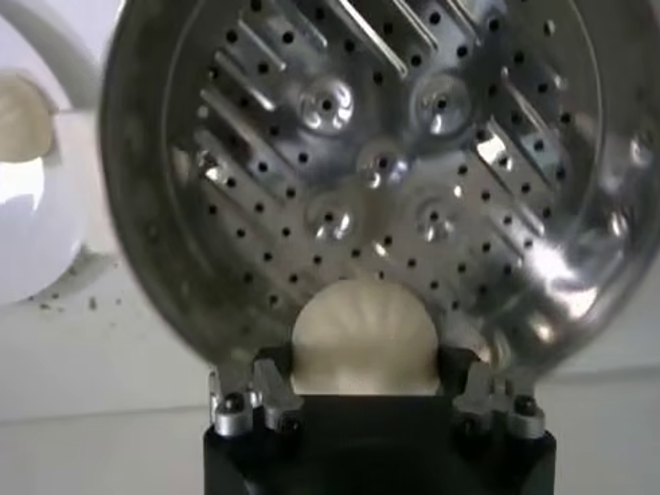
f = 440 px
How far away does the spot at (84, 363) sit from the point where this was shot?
516 mm

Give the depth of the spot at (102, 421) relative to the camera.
542 mm

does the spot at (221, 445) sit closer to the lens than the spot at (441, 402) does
Yes

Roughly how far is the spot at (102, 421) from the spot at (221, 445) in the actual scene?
494 mm

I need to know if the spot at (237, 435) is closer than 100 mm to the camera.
No

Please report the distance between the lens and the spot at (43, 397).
536 mm

